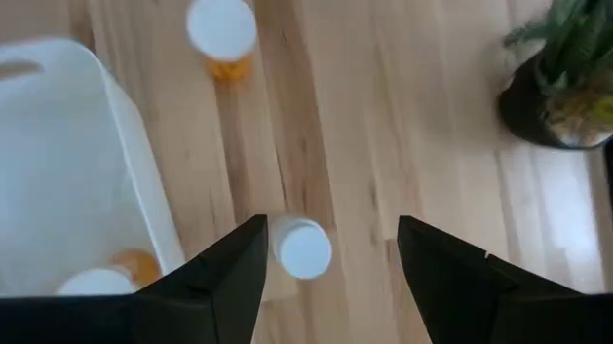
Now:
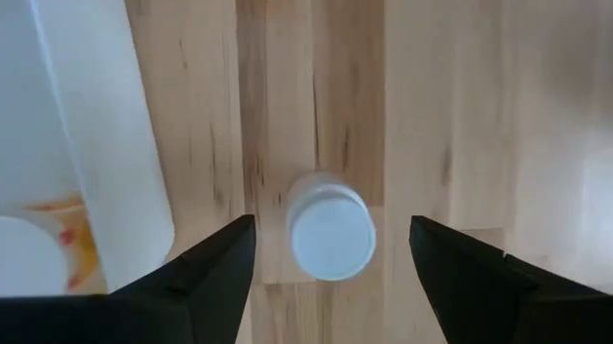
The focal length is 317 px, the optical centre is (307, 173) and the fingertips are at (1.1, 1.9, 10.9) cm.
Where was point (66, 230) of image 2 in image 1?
[133, 273]
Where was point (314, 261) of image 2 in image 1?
[297, 268]
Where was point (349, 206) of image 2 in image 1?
[313, 230]
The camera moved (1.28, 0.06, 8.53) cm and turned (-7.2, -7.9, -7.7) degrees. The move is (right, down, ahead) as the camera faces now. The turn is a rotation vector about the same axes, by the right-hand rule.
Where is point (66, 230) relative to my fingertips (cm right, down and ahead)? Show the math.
In image 1: (133, 273)
Lens distortion: small
Without the rotation = (133, 273) rotated by (7.2, 7.9, 7.7) degrees = (182, 207)
Disparity in x = 182 - 66 = 116 px
Pixels from centre = 182 - 307 = -125 px
Depth = (focal length · move right - pixels from centre · move ahead) / disparity = (317 · 1.28 - (-125) · 8.53) / 116 = (405.76 - (-1066.25)) / 116 = 1472.01 / 116 = 12.7 cm
Right of the camera ≈ -9.8 cm
Down from the camera ≈ 2.3 cm
From the fingertips = (right, down, depth) - fingertips = (-9.8, 2.3, 12.7) - (1.1, 1.9, 10.9) = (-10.9, 0.4, 1.8) cm
Between the fingers? no
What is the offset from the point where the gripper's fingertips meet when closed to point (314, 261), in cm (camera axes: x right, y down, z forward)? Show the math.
In image 1: (297, 268)
Lens distortion: small
Without the rotation = (297, 268) rotated by (7.2, 7.9, 7.7) degrees = (331, 227)
Disparity in y = 227 - 261 = -34 px
Pixels from centre = 227 - 173 = 54 px
Depth = (focal length · move down - pixels from centre · move ahead) / disparity = (317 · 0.06 - 54 · 8.53) / (-34) = (19.02 - 460.62) / (-34) = -441.6 / (-34) = 13.0 cm
Right of the camera = (x - centre x) · depth / focal length = (314 - 307) · 13.0 / 317 = 0.3 cm
Down from the camera = (y - centre y) · depth / focal length = (261 - 173) · 13.0 / 317 = 3.6 cm
From the fingertips = (right, down, depth) - fingertips = (0.3, 3.6, 13.0) - (1.1, 1.9, 10.9) = (-0.8, 1.7, 2.1) cm
Between the fingers? no
